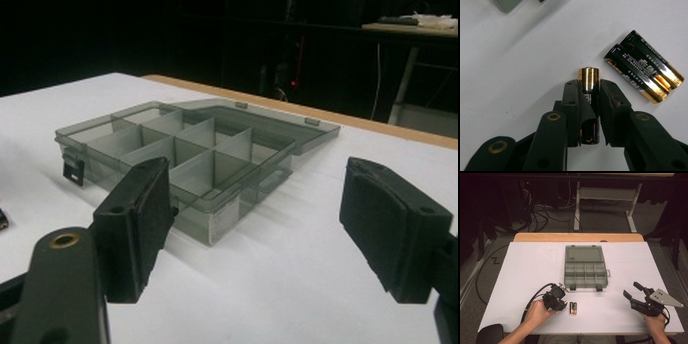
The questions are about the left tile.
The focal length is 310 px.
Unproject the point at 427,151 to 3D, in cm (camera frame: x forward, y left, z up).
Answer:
(37.7, -24.3, 2.5)

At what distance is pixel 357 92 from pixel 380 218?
70.45 inches

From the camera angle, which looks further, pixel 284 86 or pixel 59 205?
pixel 284 86

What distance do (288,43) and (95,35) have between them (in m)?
1.21

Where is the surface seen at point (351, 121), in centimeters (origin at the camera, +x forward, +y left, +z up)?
(49.5, -19.6, 8.1)

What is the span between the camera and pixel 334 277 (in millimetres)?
204

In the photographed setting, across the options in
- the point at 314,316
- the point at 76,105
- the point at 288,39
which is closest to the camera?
the point at 314,316

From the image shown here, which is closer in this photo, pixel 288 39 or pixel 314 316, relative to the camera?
pixel 314 316

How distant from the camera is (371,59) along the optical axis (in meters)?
1.64

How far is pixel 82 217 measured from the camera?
0.829ft

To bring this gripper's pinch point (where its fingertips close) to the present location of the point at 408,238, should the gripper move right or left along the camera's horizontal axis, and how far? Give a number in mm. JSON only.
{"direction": "right", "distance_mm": 32}

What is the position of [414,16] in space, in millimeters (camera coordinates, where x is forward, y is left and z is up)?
(1187, -716, 600)

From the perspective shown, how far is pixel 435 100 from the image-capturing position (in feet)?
5.25

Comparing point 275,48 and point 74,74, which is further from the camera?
point 275,48

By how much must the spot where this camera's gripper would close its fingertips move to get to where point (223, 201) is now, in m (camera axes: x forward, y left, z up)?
(0.098, 0.013, -0.013)

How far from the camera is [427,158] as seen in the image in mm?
359

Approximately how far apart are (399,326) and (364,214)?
0.13 metres

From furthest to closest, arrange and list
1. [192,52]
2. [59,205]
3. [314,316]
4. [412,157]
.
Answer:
1. [192,52]
2. [412,157]
3. [59,205]
4. [314,316]

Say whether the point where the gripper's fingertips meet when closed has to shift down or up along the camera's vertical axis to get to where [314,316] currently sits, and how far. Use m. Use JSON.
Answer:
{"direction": "down", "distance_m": 0.077}

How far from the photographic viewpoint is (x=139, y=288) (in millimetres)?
75

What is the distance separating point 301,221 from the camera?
0.831ft

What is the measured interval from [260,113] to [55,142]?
0.910 ft

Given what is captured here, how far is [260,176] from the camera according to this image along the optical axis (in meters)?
0.24

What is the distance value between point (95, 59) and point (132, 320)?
1.38 meters

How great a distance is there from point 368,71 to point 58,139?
1719mm

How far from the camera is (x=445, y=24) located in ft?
3.50

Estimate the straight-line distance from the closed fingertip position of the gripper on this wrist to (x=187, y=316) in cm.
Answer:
10.5
